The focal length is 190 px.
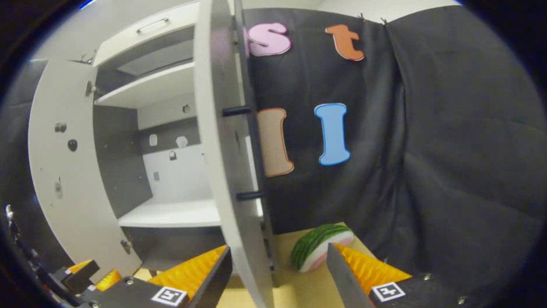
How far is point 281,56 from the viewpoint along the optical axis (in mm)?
695

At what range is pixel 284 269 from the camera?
56.0cm

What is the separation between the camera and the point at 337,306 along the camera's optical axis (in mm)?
340

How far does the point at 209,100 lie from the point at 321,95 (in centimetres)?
67.9

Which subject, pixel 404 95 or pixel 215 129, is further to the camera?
pixel 404 95

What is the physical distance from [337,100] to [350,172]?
0.367 m

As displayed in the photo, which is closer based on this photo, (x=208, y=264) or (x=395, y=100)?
(x=208, y=264)

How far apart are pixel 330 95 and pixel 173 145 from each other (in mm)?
678

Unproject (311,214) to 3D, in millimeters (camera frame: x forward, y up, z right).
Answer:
(813, -318, 177)

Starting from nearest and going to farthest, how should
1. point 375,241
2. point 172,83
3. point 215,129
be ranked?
point 215,129, point 172,83, point 375,241

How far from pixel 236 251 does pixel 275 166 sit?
0.618m

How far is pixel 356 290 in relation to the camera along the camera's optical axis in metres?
0.067

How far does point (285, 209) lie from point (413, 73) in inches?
38.66

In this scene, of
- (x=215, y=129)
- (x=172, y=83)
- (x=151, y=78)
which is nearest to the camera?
(x=215, y=129)

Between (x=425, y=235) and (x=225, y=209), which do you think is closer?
(x=225, y=209)

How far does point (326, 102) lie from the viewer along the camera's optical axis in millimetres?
734

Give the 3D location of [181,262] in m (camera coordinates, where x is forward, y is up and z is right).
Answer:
(0.489, -0.426, -0.333)

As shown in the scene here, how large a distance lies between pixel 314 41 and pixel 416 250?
132.3 cm

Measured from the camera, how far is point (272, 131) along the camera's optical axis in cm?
74.7

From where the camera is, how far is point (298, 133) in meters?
0.752

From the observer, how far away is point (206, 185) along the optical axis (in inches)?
26.66

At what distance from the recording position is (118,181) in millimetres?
464

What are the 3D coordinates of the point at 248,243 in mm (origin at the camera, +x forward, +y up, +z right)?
(185, -113, -29)
